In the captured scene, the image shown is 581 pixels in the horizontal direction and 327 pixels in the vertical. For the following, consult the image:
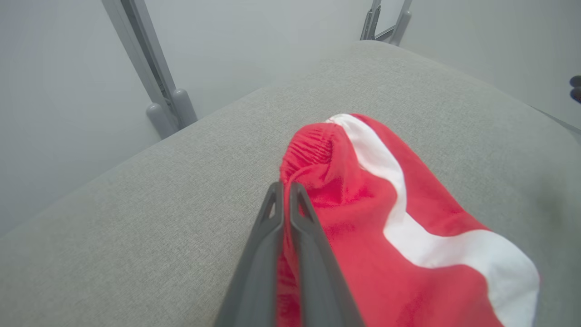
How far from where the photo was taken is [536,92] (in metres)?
0.767

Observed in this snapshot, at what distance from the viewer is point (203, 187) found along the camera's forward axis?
0.239m

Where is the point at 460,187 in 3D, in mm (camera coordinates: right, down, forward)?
(202, 17, 260)

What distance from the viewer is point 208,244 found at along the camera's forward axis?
7.90 inches

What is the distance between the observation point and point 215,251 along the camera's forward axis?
0.197 m

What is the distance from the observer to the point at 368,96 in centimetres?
36.2

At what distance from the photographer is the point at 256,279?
6.1 centimetres

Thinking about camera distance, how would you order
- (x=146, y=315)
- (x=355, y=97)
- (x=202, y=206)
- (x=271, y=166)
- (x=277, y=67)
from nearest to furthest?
(x=146, y=315) < (x=202, y=206) < (x=271, y=166) < (x=355, y=97) < (x=277, y=67)

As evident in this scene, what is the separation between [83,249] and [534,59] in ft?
4.148

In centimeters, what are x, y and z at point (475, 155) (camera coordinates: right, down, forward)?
(25.1, -2.5, 29.6)

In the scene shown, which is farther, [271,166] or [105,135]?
[105,135]

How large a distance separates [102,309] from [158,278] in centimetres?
4.5

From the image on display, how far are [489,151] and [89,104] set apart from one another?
2.254 ft

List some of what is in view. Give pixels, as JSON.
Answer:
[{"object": "gathered waistband", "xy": [312, 146]}]

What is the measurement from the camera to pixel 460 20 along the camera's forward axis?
0.819 metres

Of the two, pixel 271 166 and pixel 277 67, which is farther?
pixel 277 67

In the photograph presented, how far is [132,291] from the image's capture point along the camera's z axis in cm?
17.5

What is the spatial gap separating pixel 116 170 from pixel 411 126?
1.305 ft
